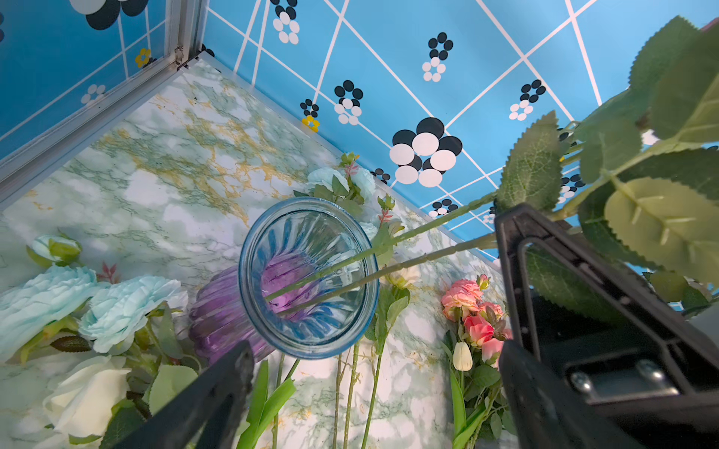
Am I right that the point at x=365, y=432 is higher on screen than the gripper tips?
no
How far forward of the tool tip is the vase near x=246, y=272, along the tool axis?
51 mm
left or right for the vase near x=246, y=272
left
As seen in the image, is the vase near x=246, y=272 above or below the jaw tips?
above
